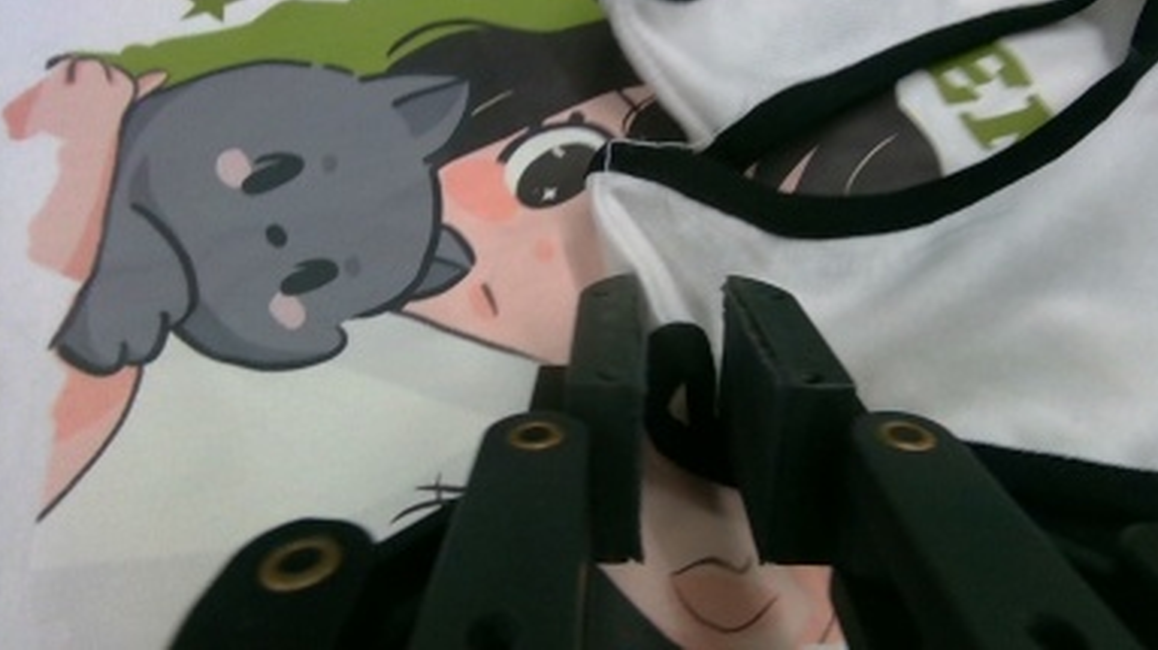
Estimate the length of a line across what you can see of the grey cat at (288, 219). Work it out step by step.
Physical span ≈ 6.2 cm
Edge pixels: (107, 219), (436, 219)
Span in the image = 436 - 107 = 329 px
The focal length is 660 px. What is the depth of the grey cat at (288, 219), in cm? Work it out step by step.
Depth = focal length · physical span / span in the image = 660 · 6.2 / 329 = 12.4 cm
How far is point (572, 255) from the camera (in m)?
0.12
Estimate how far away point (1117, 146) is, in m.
0.11
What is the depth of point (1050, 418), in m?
0.10
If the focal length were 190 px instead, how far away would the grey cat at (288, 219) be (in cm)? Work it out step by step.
Depth = focal length · physical span / span in the image = 190 · 6.2 / 329 = 3.6 cm
